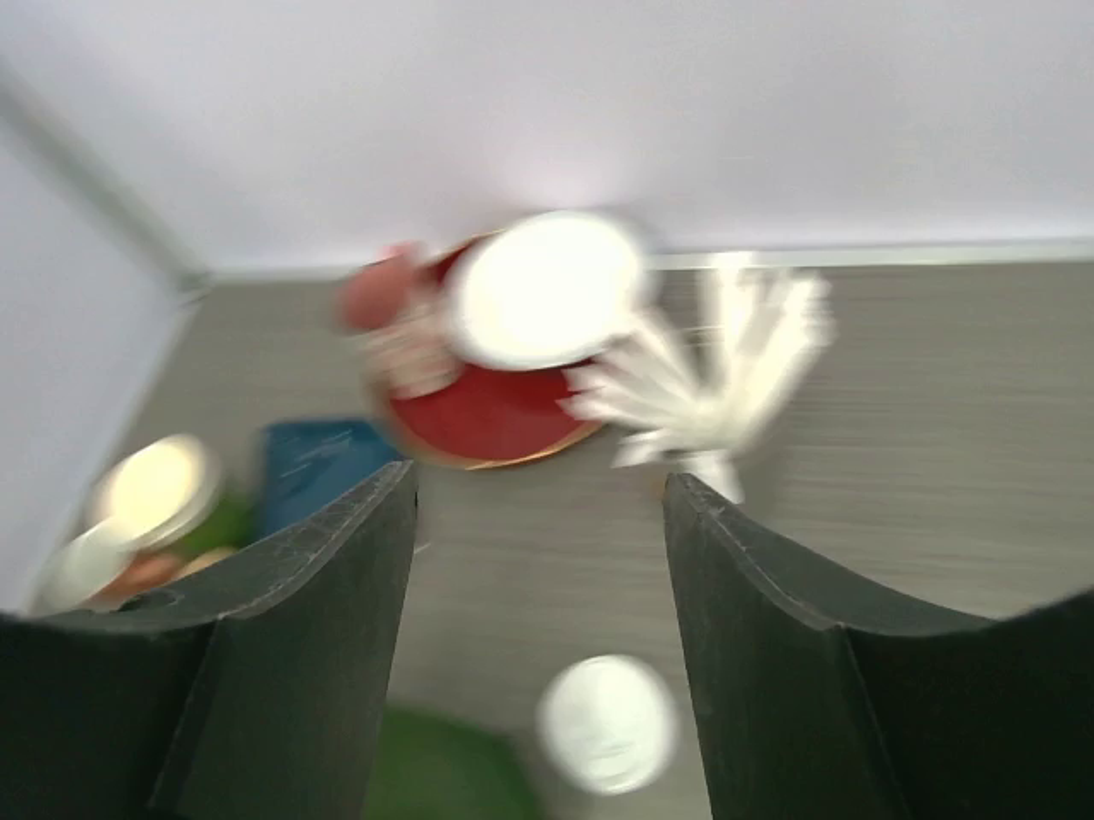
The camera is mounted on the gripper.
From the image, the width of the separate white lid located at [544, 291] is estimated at 205 millimeters.
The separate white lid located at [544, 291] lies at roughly 693 millimeters from the camera.
